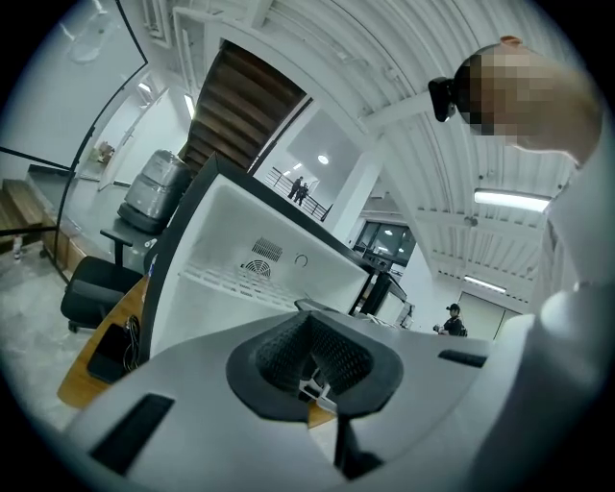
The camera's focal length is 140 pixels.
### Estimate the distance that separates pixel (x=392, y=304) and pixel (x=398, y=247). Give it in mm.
6083 mm or so.

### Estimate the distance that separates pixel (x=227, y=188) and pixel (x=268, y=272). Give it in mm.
305 mm or so.

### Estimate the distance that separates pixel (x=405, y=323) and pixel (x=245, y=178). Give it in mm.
3833 mm or so.

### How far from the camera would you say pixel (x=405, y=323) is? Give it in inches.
Pixel (x=405, y=323) sits about 103.6 in away.

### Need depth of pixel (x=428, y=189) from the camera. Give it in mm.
1799 mm.

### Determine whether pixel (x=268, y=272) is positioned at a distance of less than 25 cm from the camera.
no

